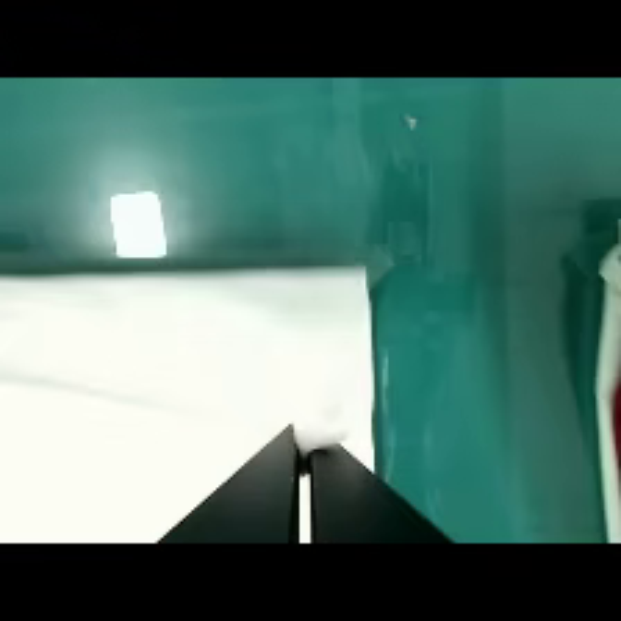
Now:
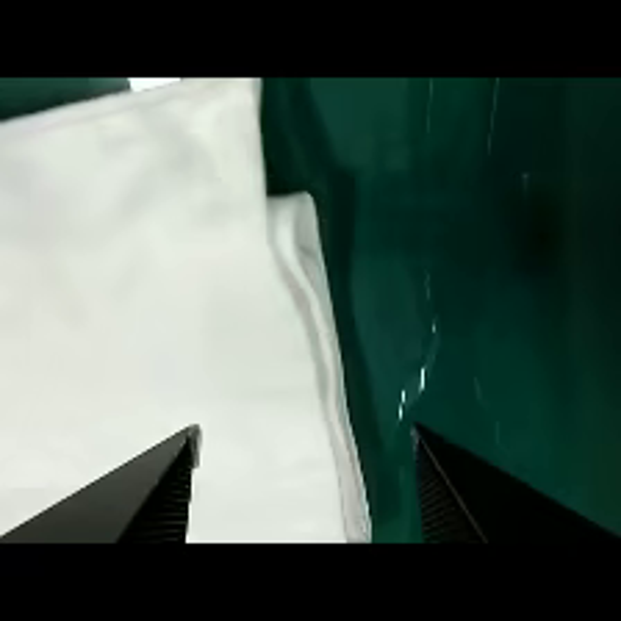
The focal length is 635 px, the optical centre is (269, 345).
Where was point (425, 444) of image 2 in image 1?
on the gripper
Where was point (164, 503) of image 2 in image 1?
on the gripper
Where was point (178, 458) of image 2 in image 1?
on the gripper
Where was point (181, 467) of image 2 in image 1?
on the gripper
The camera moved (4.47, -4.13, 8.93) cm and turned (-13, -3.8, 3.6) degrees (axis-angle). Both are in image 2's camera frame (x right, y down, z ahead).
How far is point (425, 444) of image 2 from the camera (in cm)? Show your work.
In image 1: it moves with the camera, so can't triangulate
Depth by eye ≈ 15.4 cm
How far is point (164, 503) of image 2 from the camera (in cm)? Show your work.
In image 1: it moves with the camera, so can't triangulate
Depth by eye ≈ 13.8 cm
